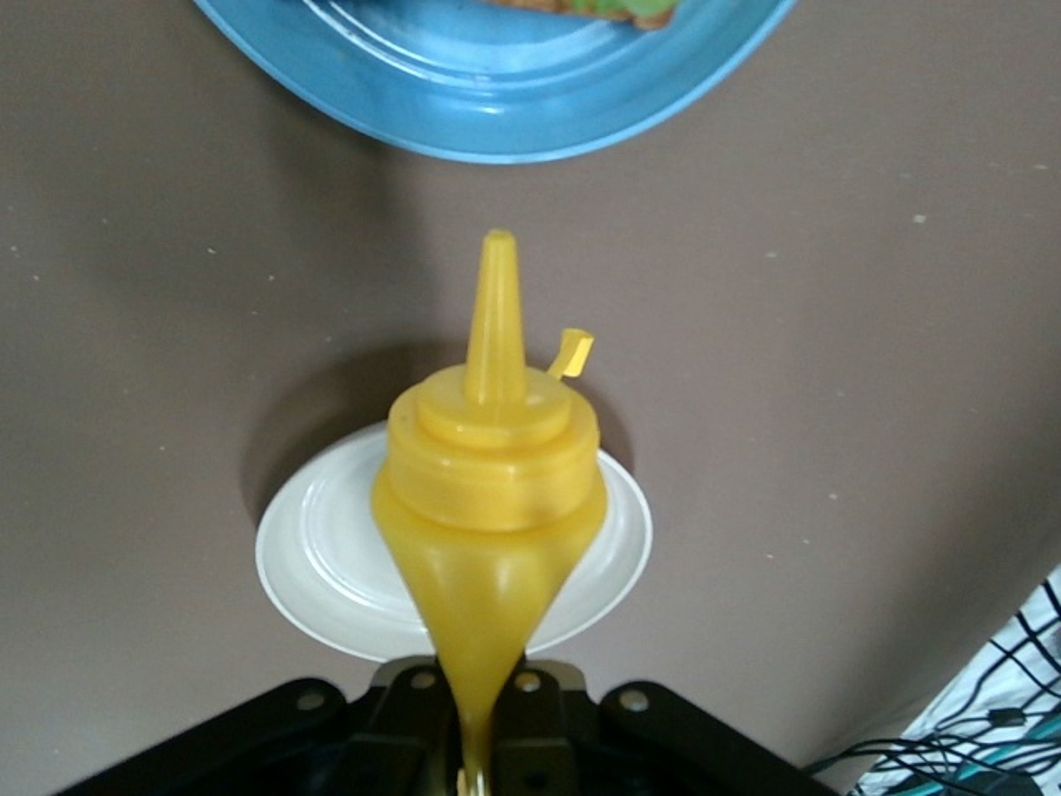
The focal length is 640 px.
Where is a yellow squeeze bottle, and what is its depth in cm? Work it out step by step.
Pixel: (488, 493)
Edges: (384, 468), (583, 553)
Apparent span = sqrt((583 - 384)**2 + (553 - 468)**2) = 216 px
Physical span ~ 4.3 cm
Depth = focal length * physical span / apparent span = 640 * 4.3 / 216 = 12.7 cm
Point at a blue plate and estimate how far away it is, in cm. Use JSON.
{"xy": [473, 82], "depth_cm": 20.2}
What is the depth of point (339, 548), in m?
0.334
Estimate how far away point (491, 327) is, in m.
0.121
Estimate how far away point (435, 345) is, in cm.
27.3
